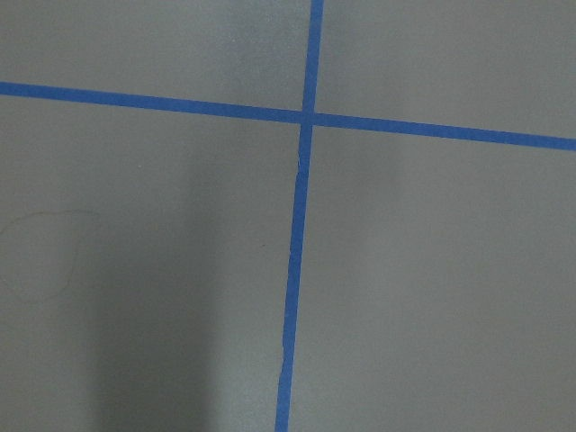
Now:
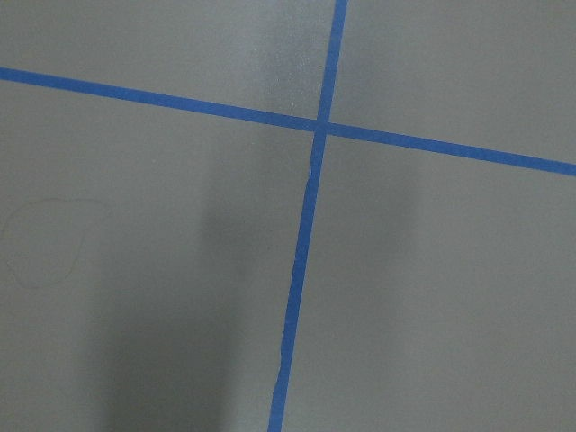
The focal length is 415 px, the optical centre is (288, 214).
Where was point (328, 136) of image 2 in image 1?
[314, 127]
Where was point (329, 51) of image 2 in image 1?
[310, 37]
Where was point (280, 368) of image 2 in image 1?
[283, 360]
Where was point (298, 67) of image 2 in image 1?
[279, 56]
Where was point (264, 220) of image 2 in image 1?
[256, 218]
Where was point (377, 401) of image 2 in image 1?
[378, 383]
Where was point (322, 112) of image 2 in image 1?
[307, 103]
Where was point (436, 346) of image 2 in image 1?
[432, 327]
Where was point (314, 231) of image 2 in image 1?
[307, 224]
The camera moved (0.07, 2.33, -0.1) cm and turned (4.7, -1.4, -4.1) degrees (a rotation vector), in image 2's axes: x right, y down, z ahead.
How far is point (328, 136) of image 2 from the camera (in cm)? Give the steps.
Same point in image 1: (314, 127)
Lens distortion: small
With the camera's turn undone = (314, 127) rotated by (-4.7, 1.4, 4.1) degrees = (329, 164)
Parallax in y = 164 − 136 = 28 px
Pixels from centre = 164 − 214 = -50 px
Depth = (focal length × move down − pixels from centre × move ahead) ÷ parallax = (415 × 2.33 − (-50) × (-0.1)) ÷ 28 = (966.95 − 5) ÷ 28 = 961.95 ÷ 28 = 34.4 cm
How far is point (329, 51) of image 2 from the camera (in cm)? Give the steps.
Same point in image 1: (310, 37)
Lens distortion: small
With the camera's turn undone = (310, 37) rotated by (-4.7, 1.4, 4.1) degrees = (330, 78)
Parallax in y = 78 − 51 = 27 px
Pixels from centre = 78 − 214 = -136 px
Depth = (focal length × move down − pixels from centre × move ahead) ÷ parallax = (415 × 2.33 − (-136) × (-0.1)) ÷ 27 = (966.95 − 13.6) ÷ 27 = 953.35 ÷ 27 = 35.3 cm
